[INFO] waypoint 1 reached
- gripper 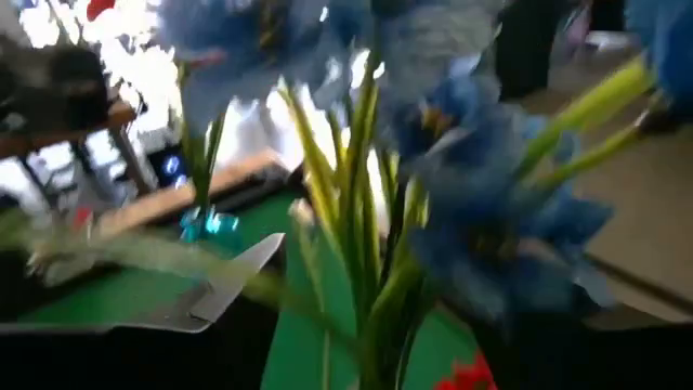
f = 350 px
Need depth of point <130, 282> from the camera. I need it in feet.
1.4 feet
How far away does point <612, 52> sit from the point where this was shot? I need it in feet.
12.3 feet
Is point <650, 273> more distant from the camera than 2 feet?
Yes
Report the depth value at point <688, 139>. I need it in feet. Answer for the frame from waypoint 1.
6.9 feet
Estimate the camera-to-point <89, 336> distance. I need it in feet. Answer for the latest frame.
0.1 feet
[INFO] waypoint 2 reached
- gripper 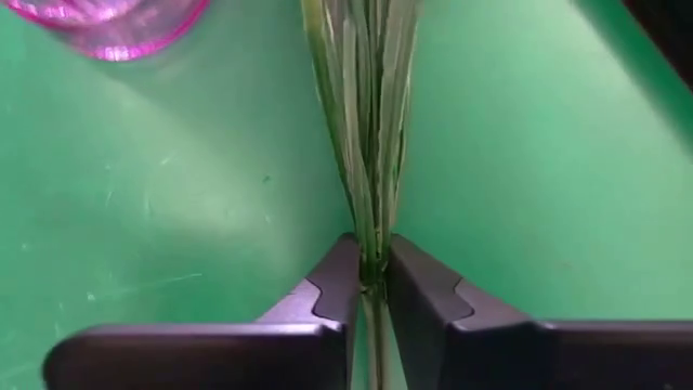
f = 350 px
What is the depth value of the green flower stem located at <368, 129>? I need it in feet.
0.3 feet
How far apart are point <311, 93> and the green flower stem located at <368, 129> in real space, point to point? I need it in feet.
0.1 feet
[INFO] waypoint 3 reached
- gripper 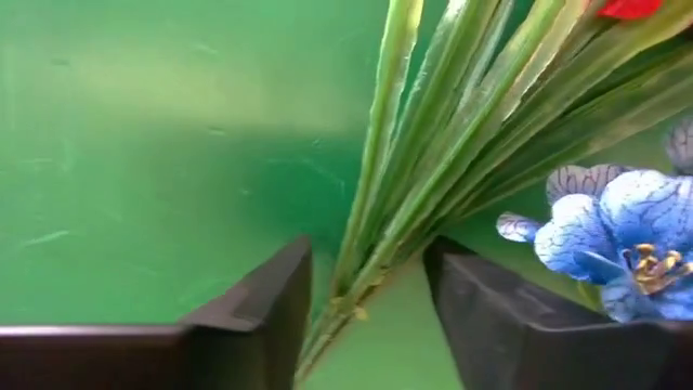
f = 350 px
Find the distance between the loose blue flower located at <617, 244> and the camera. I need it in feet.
0.2 feet
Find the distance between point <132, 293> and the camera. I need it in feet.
0.4 feet
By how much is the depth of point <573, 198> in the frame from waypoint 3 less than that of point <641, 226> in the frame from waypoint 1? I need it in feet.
4.9 feet
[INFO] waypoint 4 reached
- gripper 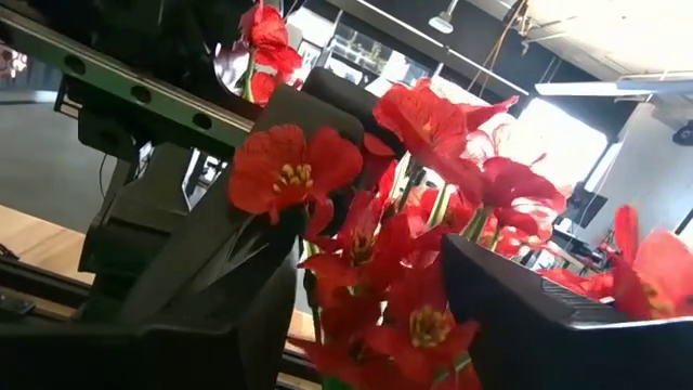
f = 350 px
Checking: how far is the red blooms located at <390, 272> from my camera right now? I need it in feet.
0.3 feet
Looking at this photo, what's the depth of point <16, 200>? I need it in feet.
5.7 feet
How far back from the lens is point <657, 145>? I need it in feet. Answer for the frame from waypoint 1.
6.9 feet
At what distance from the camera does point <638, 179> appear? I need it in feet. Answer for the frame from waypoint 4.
12.1 feet
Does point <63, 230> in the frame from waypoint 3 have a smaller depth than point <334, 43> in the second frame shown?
No
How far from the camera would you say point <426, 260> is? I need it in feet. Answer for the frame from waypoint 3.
0.3 feet
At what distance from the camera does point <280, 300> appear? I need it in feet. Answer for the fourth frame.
0.3 feet
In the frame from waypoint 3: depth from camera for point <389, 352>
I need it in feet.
0.4 feet
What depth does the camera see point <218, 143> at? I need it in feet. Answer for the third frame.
0.4 feet
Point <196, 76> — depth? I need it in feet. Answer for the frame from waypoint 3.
0.3 feet
